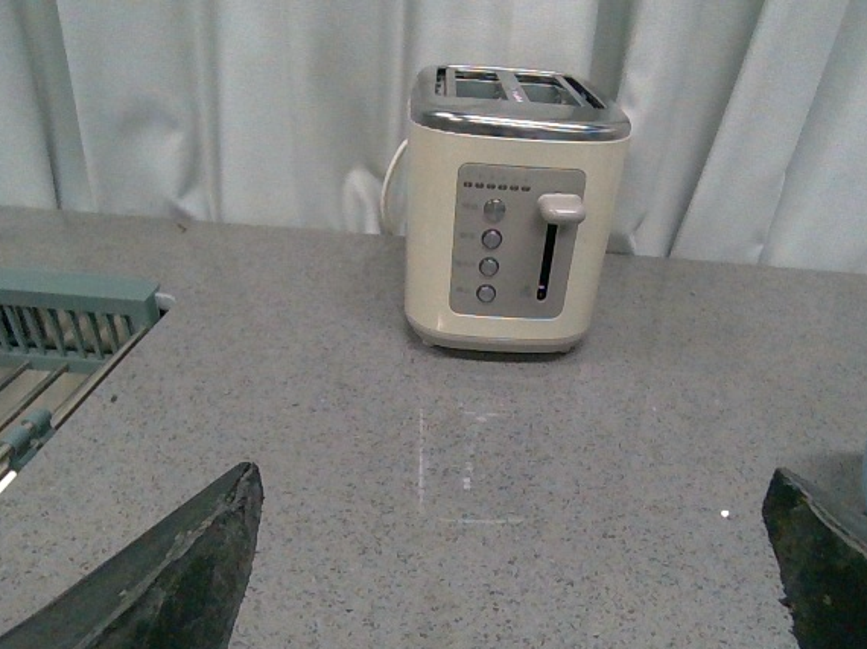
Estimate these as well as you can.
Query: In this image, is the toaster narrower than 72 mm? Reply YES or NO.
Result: NO
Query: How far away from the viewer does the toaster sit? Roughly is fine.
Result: Estimated at 392 mm.
